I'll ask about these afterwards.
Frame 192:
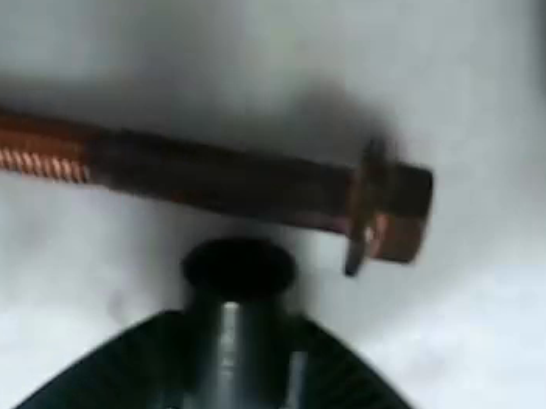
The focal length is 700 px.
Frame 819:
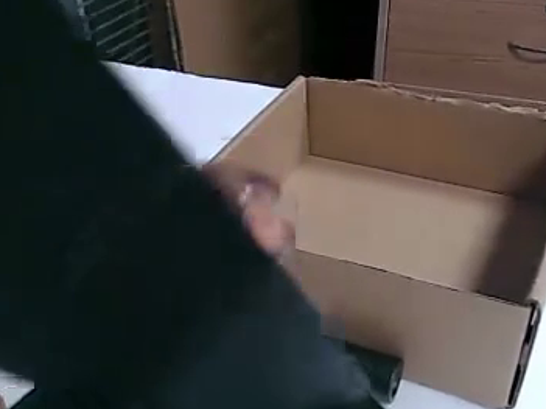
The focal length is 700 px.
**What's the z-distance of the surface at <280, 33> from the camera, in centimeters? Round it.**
145

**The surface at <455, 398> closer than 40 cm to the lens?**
Yes

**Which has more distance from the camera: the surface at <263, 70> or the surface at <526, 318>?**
surface at <263, 70>

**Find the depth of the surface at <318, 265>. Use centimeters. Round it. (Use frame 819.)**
27

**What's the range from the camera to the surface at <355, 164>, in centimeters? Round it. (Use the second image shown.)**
41

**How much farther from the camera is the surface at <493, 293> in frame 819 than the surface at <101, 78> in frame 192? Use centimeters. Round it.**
22

